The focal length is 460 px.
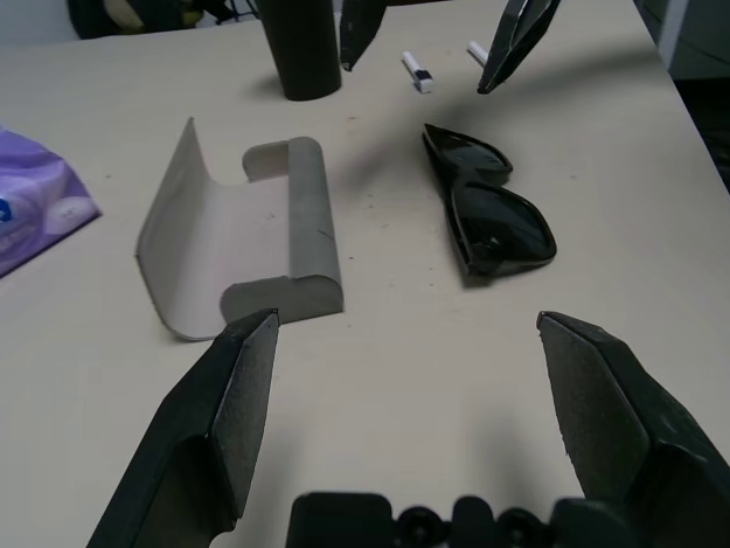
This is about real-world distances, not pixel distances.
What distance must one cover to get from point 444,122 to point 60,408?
0.313 metres

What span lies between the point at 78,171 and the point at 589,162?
0.411m

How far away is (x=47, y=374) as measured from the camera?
216 mm

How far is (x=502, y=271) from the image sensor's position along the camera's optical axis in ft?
0.729

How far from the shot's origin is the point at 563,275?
0.214m

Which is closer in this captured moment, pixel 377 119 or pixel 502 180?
pixel 502 180

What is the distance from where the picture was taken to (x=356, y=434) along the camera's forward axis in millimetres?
169

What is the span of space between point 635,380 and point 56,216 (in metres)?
0.350

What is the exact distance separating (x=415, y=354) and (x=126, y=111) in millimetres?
480

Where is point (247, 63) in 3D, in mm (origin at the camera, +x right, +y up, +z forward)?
(-151, 270, 588)

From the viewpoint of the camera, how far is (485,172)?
0.894 feet

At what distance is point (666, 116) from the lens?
1.029 ft

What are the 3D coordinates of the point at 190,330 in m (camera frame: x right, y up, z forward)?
(-0.083, -0.027, 0.219)

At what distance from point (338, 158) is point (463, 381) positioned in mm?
218

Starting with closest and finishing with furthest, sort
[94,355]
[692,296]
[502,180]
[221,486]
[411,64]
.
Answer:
[221,486] → [692,296] → [94,355] → [502,180] → [411,64]

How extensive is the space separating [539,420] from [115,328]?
206mm

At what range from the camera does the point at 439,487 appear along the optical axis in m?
0.149

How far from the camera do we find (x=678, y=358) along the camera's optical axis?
0.563ft

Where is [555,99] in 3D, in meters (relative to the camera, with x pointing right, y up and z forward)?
(0.152, 0.139, 0.364)

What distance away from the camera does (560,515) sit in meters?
0.060

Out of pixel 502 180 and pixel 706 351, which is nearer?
pixel 706 351

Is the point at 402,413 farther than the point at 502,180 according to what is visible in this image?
No

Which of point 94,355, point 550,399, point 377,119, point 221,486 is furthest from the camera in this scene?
point 377,119
